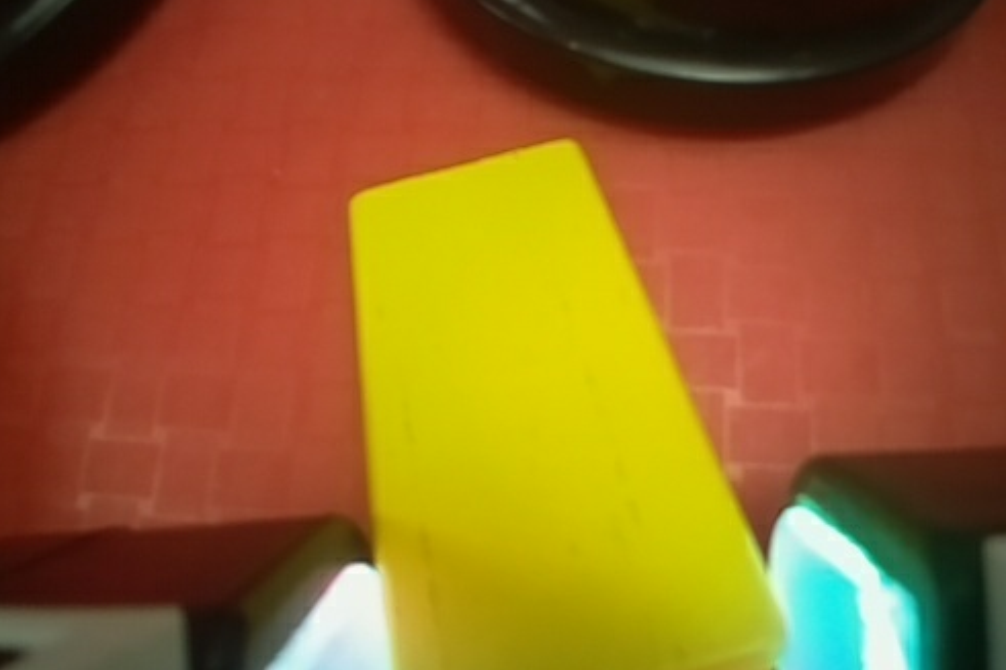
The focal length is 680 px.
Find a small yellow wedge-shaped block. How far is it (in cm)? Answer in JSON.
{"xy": [570, 566], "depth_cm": 5.7}
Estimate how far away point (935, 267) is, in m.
0.079
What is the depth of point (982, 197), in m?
0.082
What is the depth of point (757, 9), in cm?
7.0
